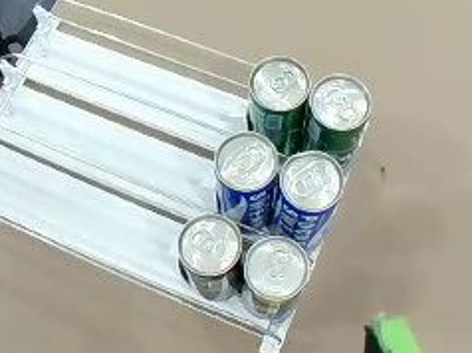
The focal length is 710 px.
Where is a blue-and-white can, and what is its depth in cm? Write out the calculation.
Location: (244, 157)
Edge pixels: (217, 182), (276, 182)
Span in pixels = 276 − 217 = 59 px
Actual span ≈ 4.7 cm
Depth = focal length × actual span ÷ span in pixels = 710 × 4.7 ÷ 59 = 56.6 cm
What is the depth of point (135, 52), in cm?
78.1
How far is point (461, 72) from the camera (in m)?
0.743
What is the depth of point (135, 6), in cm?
80.9
